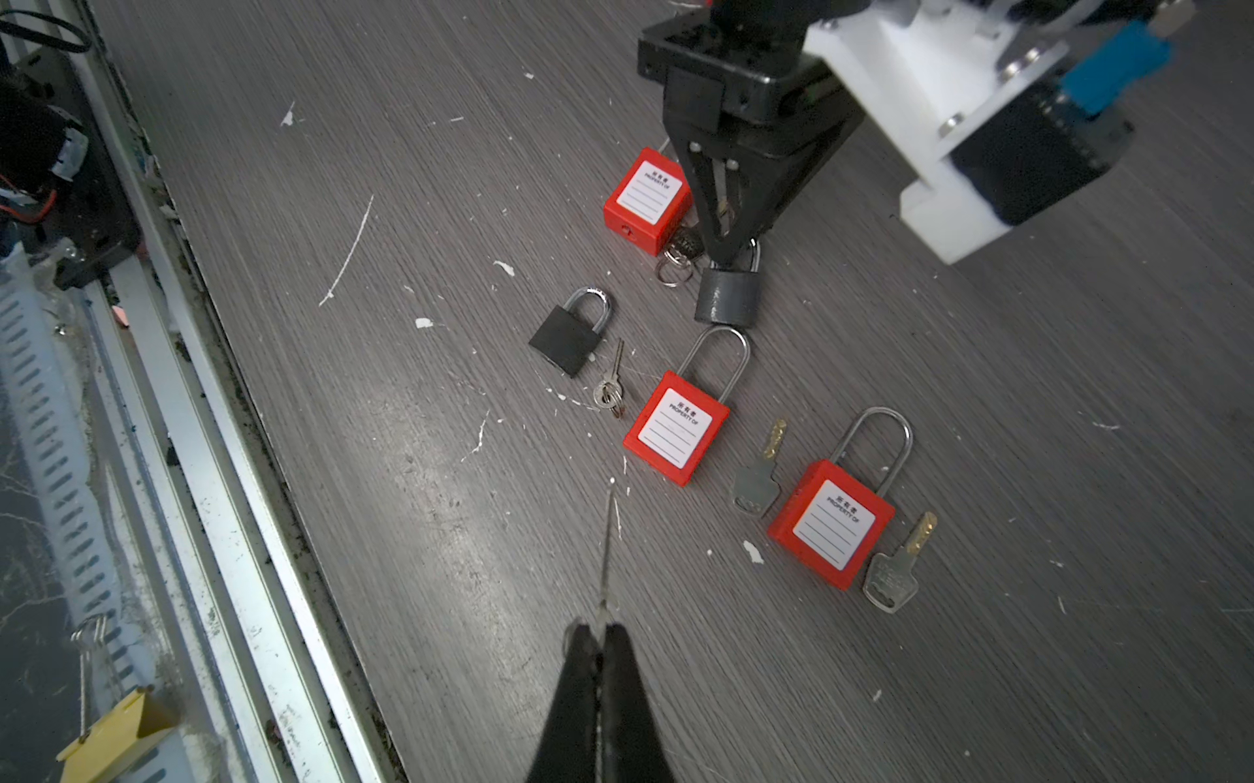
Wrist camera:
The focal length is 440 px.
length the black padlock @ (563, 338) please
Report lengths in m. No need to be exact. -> 0.05 m
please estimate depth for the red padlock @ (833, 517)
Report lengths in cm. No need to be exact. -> 21 cm
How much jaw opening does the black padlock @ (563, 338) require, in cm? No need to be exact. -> 3 cm
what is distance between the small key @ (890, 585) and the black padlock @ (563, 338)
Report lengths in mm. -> 207 mm
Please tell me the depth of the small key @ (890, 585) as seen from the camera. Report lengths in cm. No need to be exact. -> 22 cm
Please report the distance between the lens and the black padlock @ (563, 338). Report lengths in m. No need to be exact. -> 0.25 m
